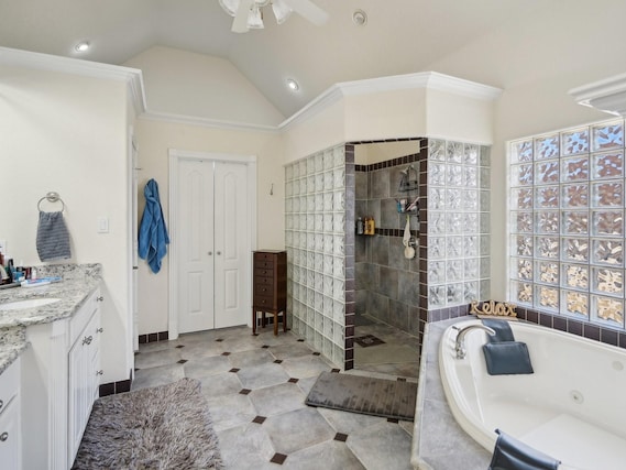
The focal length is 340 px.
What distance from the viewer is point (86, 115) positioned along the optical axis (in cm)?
260

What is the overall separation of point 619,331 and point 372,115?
7.65ft

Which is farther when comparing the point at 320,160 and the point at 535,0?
the point at 320,160

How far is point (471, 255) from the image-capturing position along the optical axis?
2.97 meters

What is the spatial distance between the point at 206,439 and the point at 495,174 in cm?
304

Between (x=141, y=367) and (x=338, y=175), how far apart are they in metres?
2.57

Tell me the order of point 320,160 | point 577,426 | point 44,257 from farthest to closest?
point 320,160 → point 44,257 → point 577,426

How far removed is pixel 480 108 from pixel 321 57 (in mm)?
1640

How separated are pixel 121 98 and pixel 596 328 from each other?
12.6ft

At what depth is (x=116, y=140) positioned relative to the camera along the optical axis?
269 cm

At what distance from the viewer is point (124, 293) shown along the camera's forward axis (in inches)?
108

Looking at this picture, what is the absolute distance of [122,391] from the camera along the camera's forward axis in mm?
2759

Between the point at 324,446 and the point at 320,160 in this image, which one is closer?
the point at 324,446

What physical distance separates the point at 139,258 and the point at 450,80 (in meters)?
3.52

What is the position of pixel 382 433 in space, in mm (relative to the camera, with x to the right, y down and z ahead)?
(455, 1289, 2193)

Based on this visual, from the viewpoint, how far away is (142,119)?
380 centimetres

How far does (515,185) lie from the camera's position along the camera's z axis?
2831mm

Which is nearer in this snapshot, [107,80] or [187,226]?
[107,80]

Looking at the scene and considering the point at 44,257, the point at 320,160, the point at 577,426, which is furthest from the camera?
the point at 320,160

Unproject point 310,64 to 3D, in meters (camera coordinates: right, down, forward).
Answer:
(-0.02, -1.81, 3.61)

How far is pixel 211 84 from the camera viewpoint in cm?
427

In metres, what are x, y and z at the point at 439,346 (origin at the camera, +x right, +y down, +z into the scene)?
(0.87, 0.76, 2.28)

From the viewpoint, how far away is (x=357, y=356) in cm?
345
